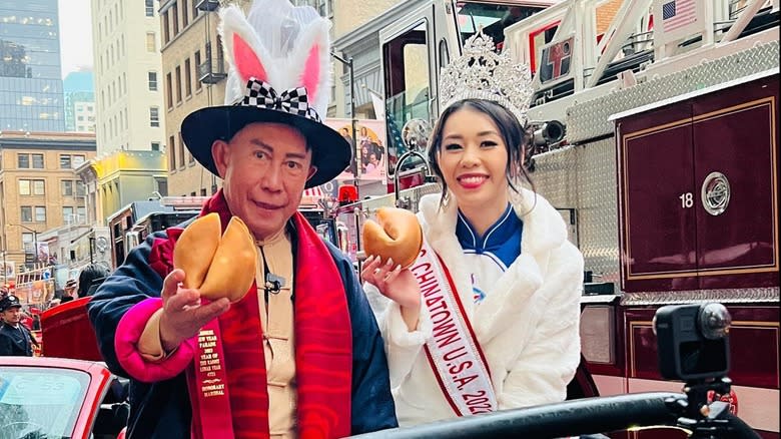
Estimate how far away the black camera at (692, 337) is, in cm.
110.1
